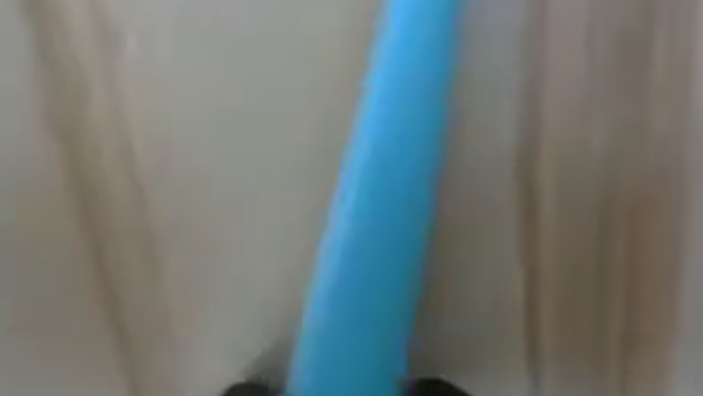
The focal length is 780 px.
For this image, determine the depth of the spot at (397, 51).
(1) 162 mm
(2) 295 mm
(3) 89 mm
(4) 538 mm
Answer:
3
Is the spot at (509, 217) more distant from the camera than 80 mm?
(1) No
(2) Yes
Answer:
2
Where along the depth axis is the spot at (548, 310), counting from the camera?
(1) 471 mm
(2) 1021 mm
(3) 100 mm
(4) 217 mm
Answer:
3
For this image, determine the depth of the spot at (375, 18).
(1) 845 mm
(2) 91 mm
(3) 402 mm
(4) 192 mm
Answer:
2
From this vantage point, how far off is the spot at (689, 66)?
(1) 51 mm
(2) 95 mm
Answer:
2
Checking: how far is the spot at (375, 18) from the spot at (548, 310)?
(1) 25 mm
(2) 42 mm
Answer:
2
please estimate depth for the spot at (613, 246)
(1) 154 mm
(2) 63 mm
(3) 241 mm
(4) 99 mm
Answer:
4
camera to the spot at (39, 214) distance pls
(1) 94 mm
(2) 148 mm
(3) 60 mm
Answer:
1
